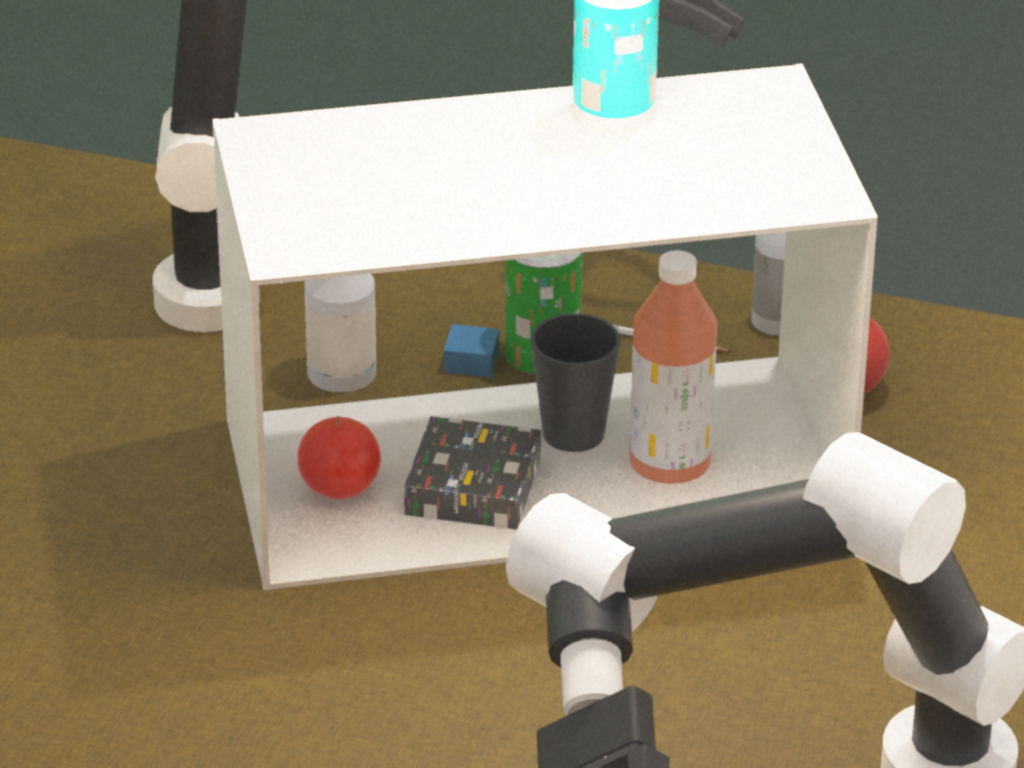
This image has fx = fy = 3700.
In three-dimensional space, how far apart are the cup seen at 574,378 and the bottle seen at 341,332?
My estimate is 0.22m.

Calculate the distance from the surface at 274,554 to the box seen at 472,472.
About 0.18m, straight-line.

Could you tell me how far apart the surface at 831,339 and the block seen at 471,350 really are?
It comes to 0.34m.

